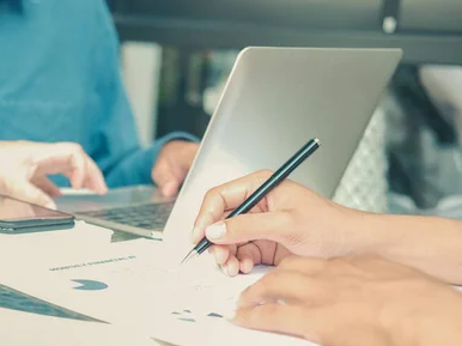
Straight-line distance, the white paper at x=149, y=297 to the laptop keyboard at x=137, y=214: 0.33 m.
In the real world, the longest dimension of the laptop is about 0.35 m.
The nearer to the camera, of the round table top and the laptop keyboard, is the round table top.
